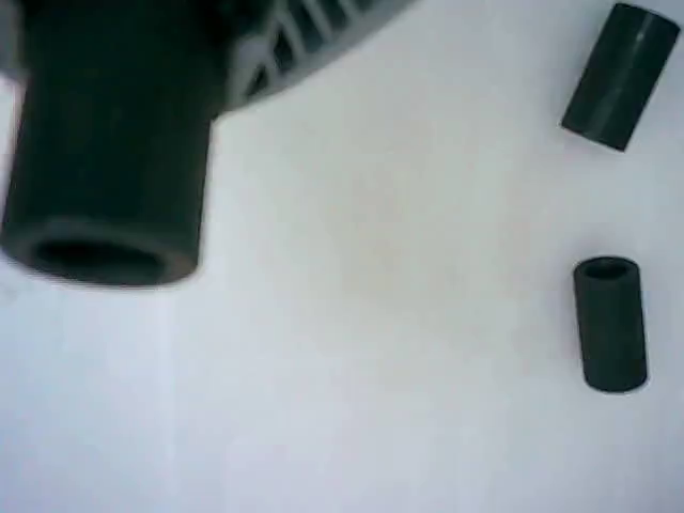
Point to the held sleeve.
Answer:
(108, 160)

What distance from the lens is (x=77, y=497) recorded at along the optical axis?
0.26m

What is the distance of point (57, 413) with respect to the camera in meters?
0.28

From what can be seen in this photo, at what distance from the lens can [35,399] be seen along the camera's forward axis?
282mm

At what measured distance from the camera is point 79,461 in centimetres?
26.5

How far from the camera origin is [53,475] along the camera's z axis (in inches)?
10.44
